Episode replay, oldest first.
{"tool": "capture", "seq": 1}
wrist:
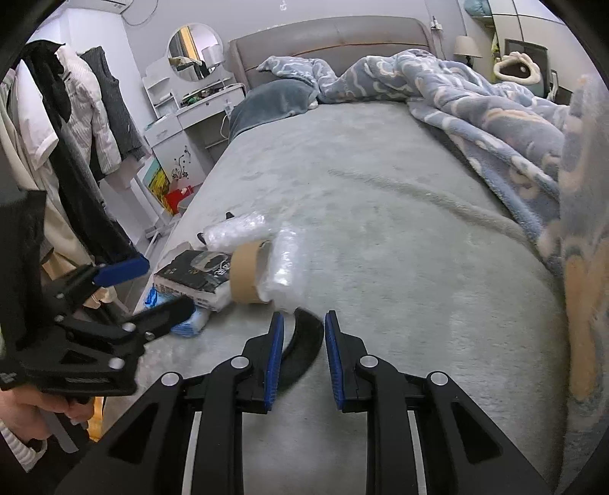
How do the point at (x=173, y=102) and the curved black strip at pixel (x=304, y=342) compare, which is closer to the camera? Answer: curved black strip at pixel (x=304, y=342)
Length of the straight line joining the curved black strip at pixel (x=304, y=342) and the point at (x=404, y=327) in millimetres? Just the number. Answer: 64
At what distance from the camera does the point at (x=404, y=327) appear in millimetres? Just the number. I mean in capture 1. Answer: 134
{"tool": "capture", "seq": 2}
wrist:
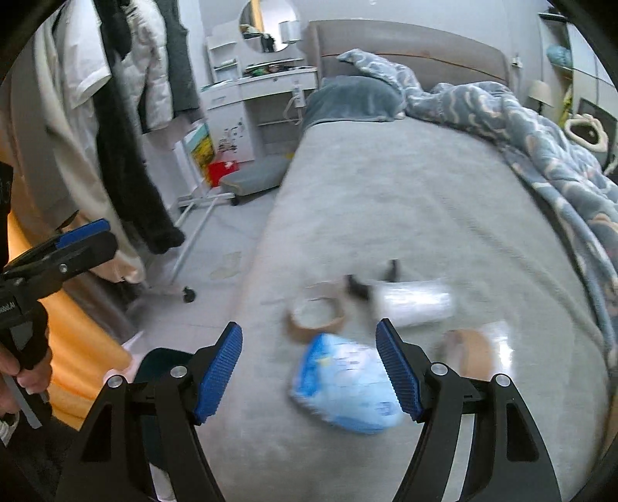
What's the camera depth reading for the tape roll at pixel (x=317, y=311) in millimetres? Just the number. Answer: 208
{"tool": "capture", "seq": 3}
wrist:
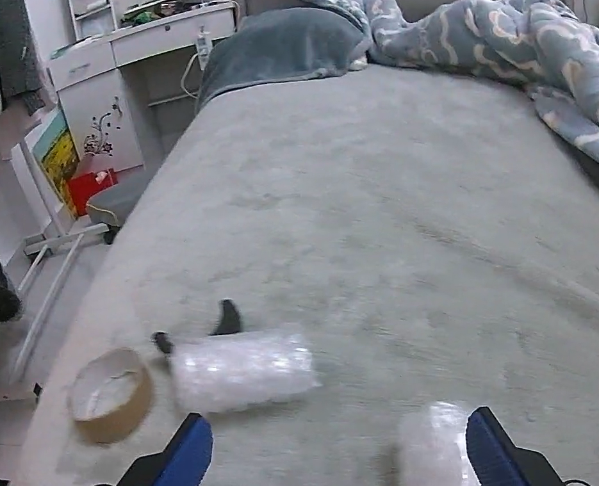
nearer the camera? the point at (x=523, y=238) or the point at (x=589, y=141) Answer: point at (x=523, y=238)
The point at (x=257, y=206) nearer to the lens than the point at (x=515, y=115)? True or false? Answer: true
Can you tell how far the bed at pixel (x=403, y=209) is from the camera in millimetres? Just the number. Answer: 308
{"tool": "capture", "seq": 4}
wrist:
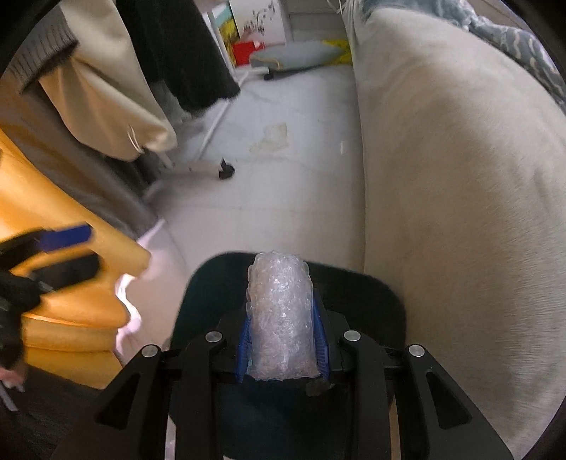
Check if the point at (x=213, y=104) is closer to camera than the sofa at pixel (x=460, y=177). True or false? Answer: false
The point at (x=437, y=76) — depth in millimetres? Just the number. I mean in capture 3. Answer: 772
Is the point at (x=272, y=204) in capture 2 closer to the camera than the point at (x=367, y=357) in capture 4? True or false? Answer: false
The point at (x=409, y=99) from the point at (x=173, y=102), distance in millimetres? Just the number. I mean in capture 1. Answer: 1685
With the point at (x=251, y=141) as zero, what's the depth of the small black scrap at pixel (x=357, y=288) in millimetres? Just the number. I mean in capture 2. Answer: -1250
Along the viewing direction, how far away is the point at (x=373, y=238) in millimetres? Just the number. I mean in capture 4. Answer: 324
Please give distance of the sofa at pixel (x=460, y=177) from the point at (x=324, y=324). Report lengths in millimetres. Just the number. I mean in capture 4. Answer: 136
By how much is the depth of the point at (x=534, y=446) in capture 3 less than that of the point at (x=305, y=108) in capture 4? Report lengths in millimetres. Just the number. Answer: 587
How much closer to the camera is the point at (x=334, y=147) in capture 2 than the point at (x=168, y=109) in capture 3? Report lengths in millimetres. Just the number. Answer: 1204
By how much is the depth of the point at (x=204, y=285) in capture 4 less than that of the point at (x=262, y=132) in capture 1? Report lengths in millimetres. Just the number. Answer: 446
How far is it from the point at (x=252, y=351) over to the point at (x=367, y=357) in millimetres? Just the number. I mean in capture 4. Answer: 47
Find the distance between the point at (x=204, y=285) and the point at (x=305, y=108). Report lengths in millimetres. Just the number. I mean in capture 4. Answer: 759
